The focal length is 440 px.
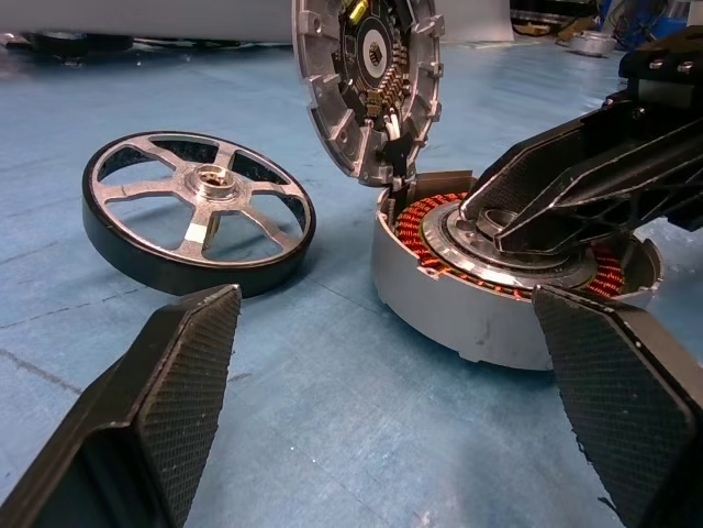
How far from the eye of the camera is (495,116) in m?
0.43

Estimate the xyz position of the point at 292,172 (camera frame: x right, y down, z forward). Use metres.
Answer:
(-0.034, -0.056, 0.255)

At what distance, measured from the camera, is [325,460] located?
0.11 m

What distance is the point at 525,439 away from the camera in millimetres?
118

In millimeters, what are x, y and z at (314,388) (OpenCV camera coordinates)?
(-11, 35, 126)

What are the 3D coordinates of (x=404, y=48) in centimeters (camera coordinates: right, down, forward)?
(2.1, -8.5, 16.6)

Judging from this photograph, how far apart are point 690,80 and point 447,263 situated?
9.2 centimetres

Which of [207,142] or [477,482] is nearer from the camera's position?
[477,482]

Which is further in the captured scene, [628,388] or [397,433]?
[397,433]

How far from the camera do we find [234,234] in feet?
0.63

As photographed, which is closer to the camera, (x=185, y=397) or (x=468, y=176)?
(x=185, y=397)

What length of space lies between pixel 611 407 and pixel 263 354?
9.4 cm

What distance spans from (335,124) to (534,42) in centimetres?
125.0

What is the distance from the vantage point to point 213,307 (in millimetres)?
86

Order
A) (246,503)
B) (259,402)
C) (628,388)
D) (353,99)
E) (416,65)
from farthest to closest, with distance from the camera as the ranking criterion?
(416,65) → (353,99) → (259,402) → (246,503) → (628,388)

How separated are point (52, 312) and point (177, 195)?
5.6cm

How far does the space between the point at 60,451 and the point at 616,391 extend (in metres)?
0.08

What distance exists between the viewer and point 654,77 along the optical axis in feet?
0.46

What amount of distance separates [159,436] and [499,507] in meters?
0.08

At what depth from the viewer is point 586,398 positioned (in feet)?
0.27

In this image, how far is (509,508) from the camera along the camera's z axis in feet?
0.33

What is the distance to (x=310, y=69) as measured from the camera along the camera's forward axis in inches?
4.74

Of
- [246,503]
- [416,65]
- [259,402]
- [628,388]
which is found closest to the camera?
[628,388]
